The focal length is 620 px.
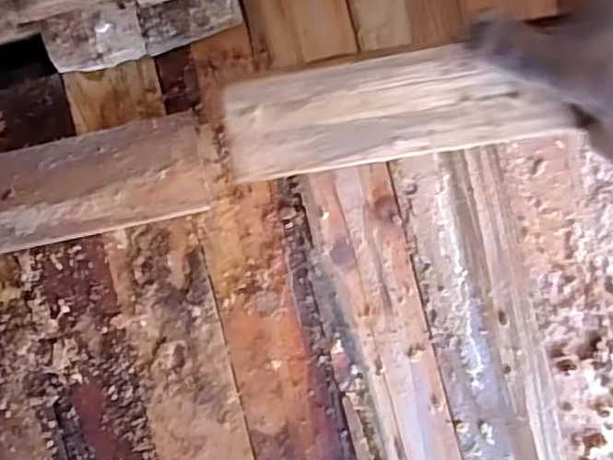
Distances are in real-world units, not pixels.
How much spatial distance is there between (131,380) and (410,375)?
0.21 meters

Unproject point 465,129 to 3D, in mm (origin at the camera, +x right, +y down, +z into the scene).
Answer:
(95, -62, 430)

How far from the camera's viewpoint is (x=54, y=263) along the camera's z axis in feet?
1.48

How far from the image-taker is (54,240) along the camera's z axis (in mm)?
436

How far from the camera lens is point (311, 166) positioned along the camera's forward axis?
42.7 centimetres

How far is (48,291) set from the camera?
45.0cm

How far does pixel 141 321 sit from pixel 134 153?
126mm

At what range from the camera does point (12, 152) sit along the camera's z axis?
1.442ft

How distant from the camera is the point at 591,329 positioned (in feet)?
1.57

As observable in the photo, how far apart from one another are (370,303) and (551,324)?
0.12 m

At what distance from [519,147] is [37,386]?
395 mm

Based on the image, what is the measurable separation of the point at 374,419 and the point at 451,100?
0.746 ft

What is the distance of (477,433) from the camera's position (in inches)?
18.54

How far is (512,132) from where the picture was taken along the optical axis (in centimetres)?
43.0

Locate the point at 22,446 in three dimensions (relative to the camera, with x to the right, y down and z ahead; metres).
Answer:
(-0.222, 0.171, 0.443)

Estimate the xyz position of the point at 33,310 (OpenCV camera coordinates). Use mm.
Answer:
(-212, 62, 447)

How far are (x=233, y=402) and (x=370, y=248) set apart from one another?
0.15 m

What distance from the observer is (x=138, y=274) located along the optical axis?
0.45 m
